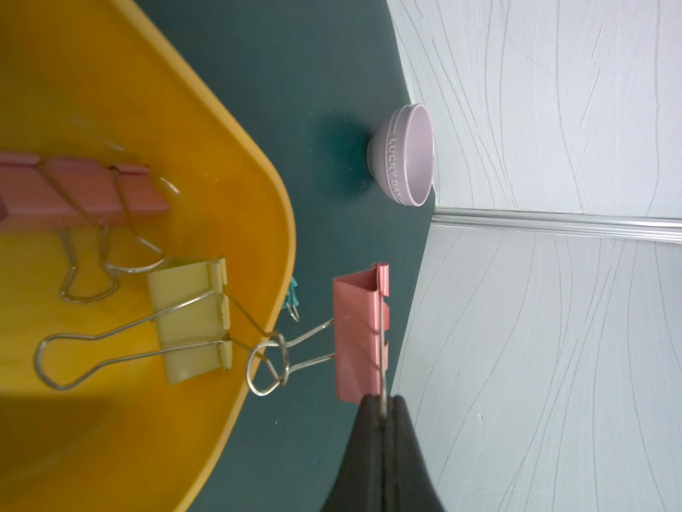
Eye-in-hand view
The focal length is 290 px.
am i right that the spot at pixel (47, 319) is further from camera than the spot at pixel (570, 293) No.
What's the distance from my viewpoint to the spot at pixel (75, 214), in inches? 5.5 inches.
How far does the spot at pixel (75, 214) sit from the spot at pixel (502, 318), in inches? 24.7 inches.
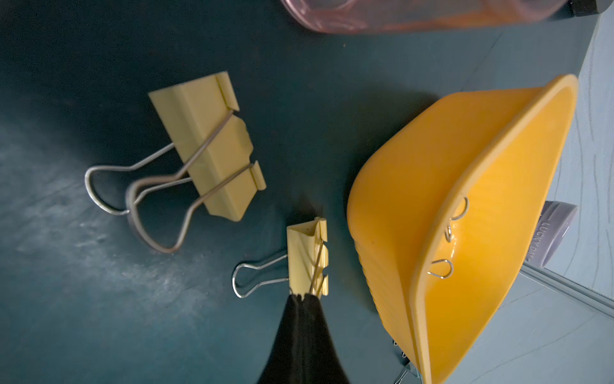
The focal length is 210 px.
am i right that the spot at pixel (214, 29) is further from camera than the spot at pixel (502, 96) No.
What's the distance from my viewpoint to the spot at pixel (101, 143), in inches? 3.0 inches.
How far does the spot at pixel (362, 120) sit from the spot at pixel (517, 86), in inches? 9.2 inches.
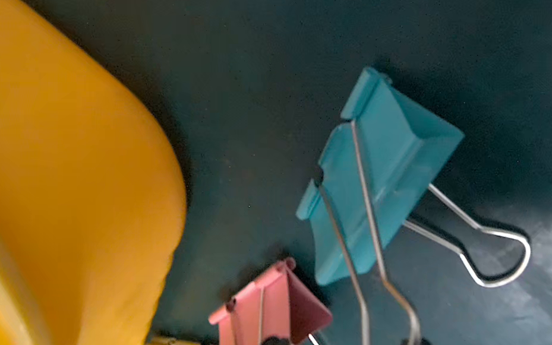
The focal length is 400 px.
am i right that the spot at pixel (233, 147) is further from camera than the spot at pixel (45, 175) Yes.
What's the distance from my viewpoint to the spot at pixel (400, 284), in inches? 5.1 inches.
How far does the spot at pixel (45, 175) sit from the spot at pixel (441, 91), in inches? 4.0 inches.
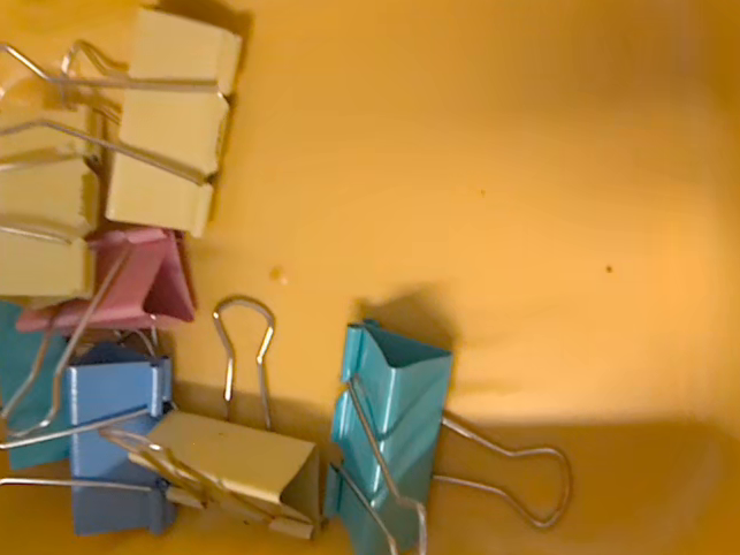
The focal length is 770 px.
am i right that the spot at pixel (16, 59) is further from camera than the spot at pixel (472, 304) Yes.
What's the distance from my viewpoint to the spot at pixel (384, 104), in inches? 7.3 inches.
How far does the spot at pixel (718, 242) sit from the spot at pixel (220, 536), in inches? 5.8 inches.
